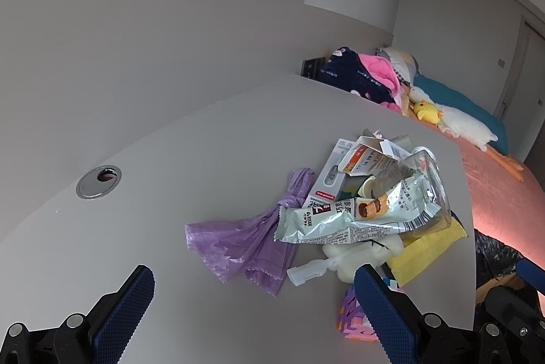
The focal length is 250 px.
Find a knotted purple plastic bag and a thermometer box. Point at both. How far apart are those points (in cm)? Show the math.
Knotted purple plastic bag: pixel (244, 245), depth ≈ 20.2 cm
Thermometer box: pixel (326, 189), depth ≈ 25.0 cm
Offset across the image ≈ 9.6 cm
Depth offset = 25.0 - 20.2 = 4.8 cm
Total distance = √(offset across the image² + depth offset²) = √(9.6² + 4.8²) = 10.7 cm
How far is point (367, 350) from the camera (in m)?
0.160
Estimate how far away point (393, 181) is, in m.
0.216
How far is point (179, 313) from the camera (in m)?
0.175
